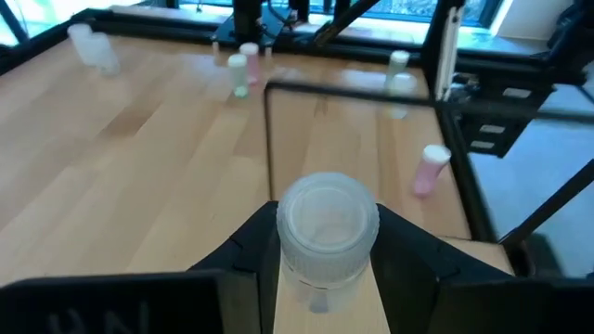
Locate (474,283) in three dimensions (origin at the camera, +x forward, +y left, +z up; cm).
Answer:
(5.3, -3.1, -2.0)

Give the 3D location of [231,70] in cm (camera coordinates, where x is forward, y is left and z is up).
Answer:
(45.0, 10.2, 14.9)

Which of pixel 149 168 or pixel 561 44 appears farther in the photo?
pixel 561 44

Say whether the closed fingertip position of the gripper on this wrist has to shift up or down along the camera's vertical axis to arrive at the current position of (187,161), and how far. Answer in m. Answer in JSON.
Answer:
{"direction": "up", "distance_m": 0.029}

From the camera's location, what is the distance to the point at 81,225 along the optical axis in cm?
30.4

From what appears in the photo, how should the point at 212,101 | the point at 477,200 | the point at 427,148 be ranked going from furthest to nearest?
the point at 212,101, the point at 477,200, the point at 427,148

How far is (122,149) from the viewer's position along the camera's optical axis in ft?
1.267

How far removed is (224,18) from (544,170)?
170.0cm

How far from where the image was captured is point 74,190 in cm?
33.5

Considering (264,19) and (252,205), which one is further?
(264,19)

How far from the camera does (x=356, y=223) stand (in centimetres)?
9.2

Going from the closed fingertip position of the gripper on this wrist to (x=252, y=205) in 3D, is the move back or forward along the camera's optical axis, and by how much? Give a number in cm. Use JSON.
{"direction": "forward", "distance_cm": 22.4}

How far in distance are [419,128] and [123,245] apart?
1.339ft

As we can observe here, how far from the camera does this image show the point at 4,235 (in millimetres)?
294

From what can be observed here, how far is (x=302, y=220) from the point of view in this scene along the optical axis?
0.308 feet

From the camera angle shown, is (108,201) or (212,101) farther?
(212,101)

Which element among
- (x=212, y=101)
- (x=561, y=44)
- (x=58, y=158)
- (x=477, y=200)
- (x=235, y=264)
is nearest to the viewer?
(x=235, y=264)

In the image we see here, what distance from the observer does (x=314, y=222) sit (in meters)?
0.093

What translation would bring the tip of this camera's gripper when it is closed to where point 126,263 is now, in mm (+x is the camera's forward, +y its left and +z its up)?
(170, 172, -68)

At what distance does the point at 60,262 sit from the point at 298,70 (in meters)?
0.446

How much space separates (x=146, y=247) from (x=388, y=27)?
64.2 cm

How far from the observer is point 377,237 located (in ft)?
0.300

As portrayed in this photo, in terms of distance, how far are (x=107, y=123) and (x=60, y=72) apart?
195 millimetres

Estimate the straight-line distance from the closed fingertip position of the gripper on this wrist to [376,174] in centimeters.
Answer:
27.9

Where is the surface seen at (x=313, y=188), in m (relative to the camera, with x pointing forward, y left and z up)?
(0.100, -0.004, -0.006)

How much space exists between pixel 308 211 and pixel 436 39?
55.6cm

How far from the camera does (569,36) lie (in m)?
0.524
